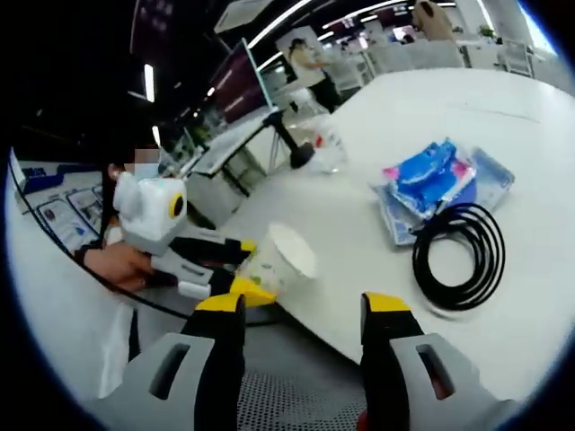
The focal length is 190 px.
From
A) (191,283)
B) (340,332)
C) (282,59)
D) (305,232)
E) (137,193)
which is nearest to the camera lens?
(137,193)

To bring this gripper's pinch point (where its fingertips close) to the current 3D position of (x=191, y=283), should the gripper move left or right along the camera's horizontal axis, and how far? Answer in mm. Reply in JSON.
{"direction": "left", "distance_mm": 106}

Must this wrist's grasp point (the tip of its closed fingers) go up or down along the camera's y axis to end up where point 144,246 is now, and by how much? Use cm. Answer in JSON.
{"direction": "up", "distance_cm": 2.1}

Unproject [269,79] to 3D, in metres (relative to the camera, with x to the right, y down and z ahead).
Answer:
(-0.644, -3.348, 3.983)

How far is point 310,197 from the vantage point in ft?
1.198

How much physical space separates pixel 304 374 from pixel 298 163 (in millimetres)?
435

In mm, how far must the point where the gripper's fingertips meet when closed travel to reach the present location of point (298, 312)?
112

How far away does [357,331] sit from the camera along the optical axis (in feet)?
0.532

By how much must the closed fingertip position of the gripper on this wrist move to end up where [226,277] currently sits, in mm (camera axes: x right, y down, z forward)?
(-77, 9, 40)

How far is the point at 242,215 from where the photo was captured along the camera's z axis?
470 mm

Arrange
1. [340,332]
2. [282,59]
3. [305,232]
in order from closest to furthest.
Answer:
[340,332] < [305,232] < [282,59]

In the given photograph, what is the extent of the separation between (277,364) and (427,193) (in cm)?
28.3

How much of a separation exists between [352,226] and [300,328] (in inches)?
6.13

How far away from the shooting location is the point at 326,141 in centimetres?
32.8

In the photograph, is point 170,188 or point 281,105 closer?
point 170,188

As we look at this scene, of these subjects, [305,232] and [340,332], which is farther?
[305,232]

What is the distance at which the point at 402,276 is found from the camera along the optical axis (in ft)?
0.583

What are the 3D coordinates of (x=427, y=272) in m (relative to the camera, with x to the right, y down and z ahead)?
(0.132, 0.062, 0.150)

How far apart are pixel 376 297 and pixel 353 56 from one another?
3.760 metres

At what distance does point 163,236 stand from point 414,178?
28.5cm

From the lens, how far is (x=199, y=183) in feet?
5.141

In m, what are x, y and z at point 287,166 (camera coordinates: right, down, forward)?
(-0.020, -0.123, 0.517)

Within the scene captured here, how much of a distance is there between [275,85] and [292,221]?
4.878 metres

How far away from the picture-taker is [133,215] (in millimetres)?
128

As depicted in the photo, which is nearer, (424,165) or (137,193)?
(137,193)

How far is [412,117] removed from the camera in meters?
0.371

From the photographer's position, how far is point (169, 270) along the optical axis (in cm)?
14.4
